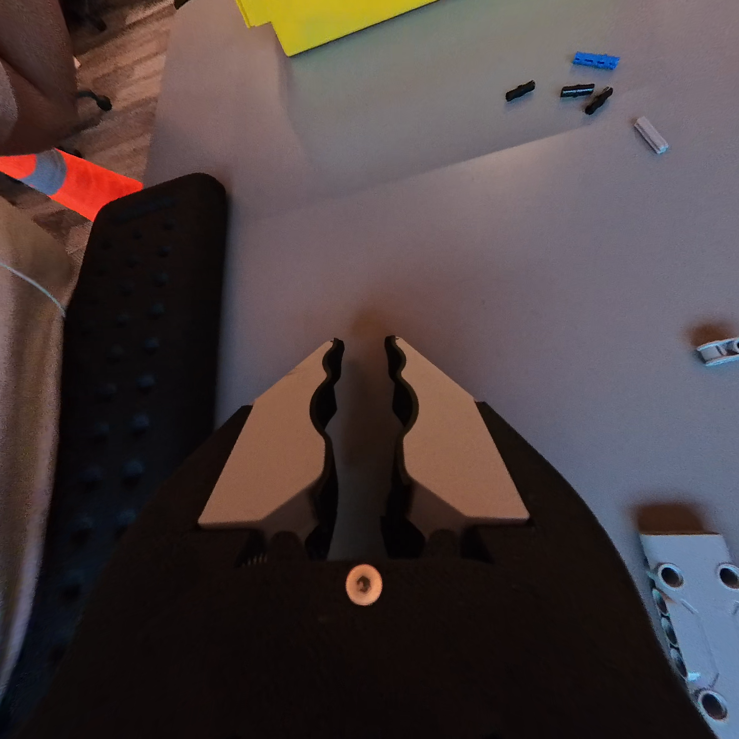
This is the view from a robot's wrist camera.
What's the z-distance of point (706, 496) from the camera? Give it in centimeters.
11.1
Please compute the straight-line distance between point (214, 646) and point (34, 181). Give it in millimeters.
1236
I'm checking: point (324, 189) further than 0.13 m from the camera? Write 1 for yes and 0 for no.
1
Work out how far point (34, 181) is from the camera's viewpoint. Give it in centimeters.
79.3
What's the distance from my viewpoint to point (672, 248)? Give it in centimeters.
14.1
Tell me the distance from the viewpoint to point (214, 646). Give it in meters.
0.044
